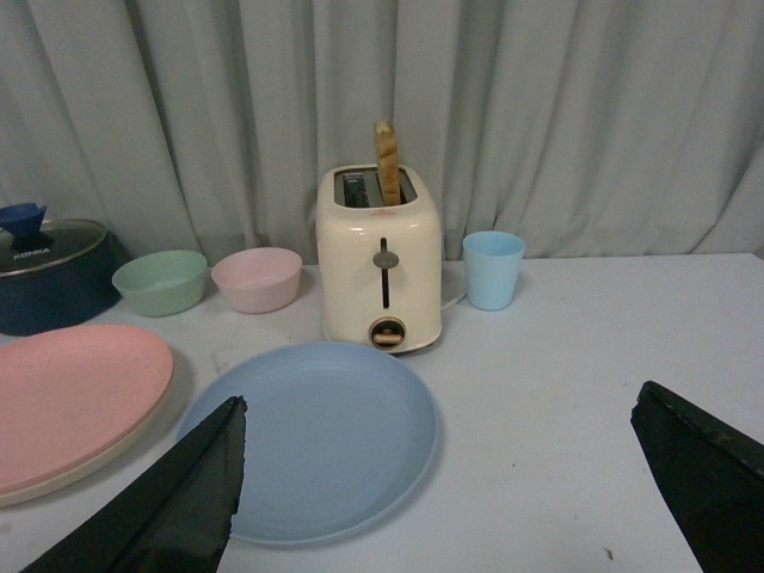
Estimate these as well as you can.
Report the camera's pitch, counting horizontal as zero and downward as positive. about 30°
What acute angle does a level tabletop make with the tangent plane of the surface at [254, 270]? about 55°
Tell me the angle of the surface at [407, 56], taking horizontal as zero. about 87°
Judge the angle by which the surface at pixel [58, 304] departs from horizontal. about 84°
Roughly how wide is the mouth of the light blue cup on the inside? about 7 centimeters
